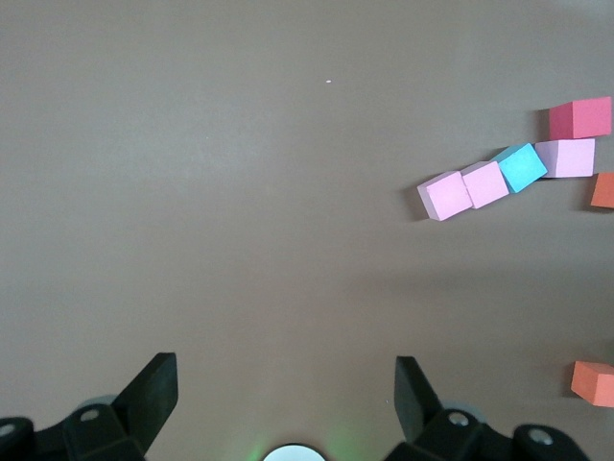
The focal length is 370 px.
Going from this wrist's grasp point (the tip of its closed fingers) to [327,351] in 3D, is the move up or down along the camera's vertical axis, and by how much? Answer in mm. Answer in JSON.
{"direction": "down", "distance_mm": 162}

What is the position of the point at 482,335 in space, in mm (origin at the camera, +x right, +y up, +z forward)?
(330, -194, 710)

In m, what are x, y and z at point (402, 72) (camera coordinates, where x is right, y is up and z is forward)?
(0.161, 0.281, 0.643)

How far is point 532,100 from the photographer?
0.648 meters

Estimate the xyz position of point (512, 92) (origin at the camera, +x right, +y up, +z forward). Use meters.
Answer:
(0.355, 0.248, 0.646)

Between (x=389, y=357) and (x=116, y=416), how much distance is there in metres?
0.673

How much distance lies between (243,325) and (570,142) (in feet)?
2.121

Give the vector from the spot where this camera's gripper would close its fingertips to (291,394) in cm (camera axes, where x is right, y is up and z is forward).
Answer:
(-2.7, -25.2, 56.6)

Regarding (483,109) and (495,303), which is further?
(495,303)

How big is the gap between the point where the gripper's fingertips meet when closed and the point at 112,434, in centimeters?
8.0

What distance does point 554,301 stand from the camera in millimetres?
699

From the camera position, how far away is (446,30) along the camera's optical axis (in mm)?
632

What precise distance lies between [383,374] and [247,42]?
658mm

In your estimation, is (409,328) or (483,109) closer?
(483,109)

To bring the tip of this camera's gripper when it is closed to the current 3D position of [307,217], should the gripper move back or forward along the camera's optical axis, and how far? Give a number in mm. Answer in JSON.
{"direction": "forward", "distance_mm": 516}

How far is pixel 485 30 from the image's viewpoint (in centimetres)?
63.1

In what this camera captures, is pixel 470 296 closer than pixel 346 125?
No

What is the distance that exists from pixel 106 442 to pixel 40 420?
875 millimetres

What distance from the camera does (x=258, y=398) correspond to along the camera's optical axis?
2.402ft

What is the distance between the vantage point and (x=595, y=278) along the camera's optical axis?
2.271 ft

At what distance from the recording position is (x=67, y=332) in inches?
28.16

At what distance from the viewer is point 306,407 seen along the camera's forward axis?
734mm

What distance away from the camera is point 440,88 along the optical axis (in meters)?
0.646

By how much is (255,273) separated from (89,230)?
318mm

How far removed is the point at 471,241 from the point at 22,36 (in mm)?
870
